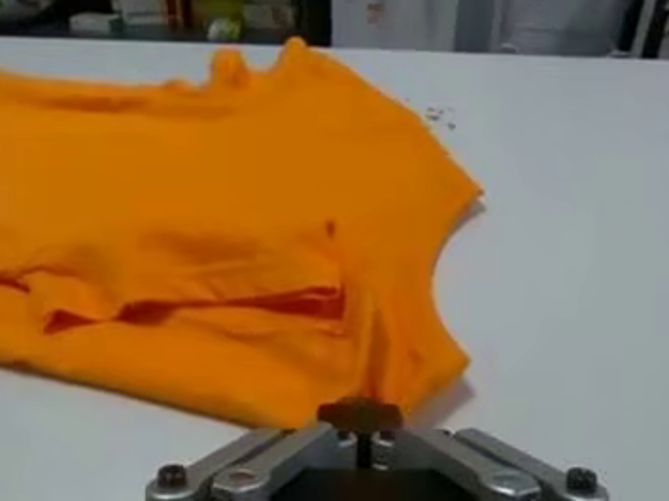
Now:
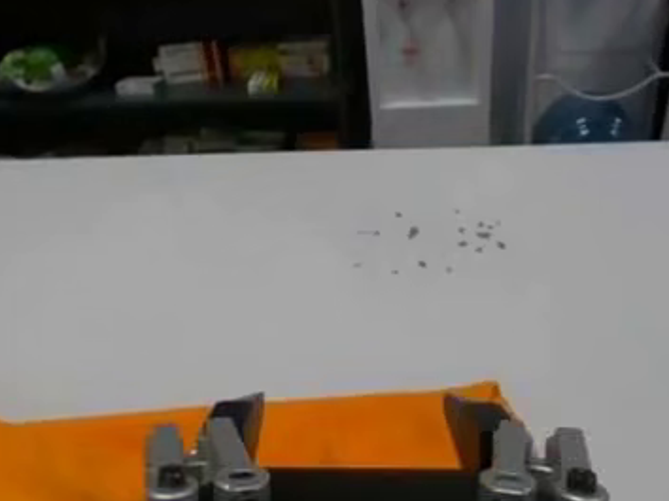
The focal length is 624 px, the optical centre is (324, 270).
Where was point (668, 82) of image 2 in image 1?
hidden
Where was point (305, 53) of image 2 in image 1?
[269, 4]
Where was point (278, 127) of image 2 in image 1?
hidden
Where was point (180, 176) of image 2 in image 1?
[124, 55]
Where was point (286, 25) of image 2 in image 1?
out of view
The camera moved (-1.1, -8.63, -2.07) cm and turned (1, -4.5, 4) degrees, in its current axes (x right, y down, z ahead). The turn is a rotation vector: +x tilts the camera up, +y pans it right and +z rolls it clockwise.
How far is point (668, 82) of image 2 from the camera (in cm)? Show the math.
Match in image 1: hidden, so can't triangulate
Depth by eye: about 151.6 cm
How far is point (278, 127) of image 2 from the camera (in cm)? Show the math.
Match in image 1: hidden, so can't triangulate
Depth by eye: about 200.9 cm
